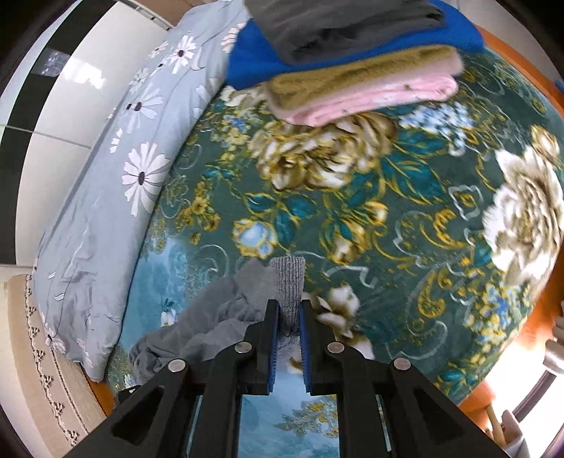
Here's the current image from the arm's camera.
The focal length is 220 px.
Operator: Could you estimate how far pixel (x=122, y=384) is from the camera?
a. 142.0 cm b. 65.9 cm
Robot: b
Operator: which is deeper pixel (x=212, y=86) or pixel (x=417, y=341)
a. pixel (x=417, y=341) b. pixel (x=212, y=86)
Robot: b
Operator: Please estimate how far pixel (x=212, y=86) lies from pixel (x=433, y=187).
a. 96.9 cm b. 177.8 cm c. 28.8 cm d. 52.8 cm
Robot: d
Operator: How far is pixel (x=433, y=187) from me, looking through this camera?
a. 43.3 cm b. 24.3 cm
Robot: b
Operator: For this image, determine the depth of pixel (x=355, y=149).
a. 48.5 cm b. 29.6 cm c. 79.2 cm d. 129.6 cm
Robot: b
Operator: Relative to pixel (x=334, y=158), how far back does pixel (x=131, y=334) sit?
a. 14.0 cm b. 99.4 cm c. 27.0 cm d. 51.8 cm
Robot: c
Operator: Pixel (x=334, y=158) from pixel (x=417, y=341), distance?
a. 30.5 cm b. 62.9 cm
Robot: a
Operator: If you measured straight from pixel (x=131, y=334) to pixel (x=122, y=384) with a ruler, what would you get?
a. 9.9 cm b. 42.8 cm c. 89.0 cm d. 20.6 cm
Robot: b
